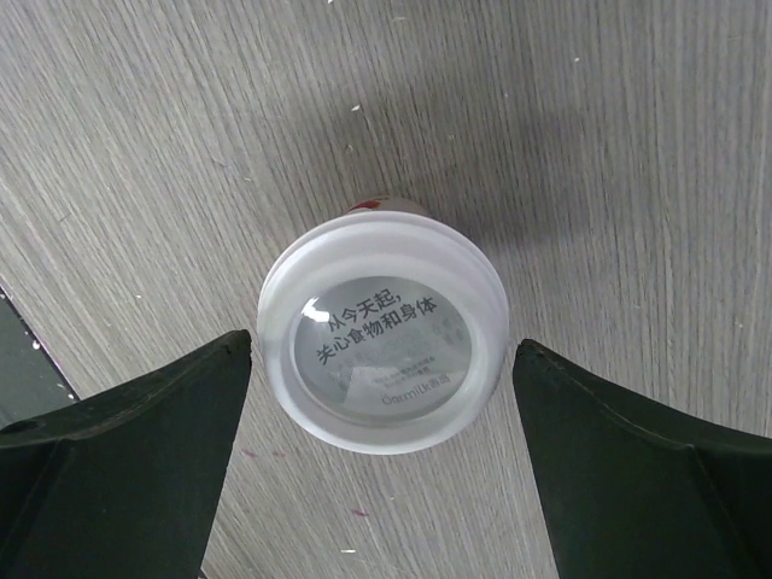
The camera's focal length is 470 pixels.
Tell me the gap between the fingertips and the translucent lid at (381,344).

Around 1.5 centimeters to the translucent lid at (381,344).

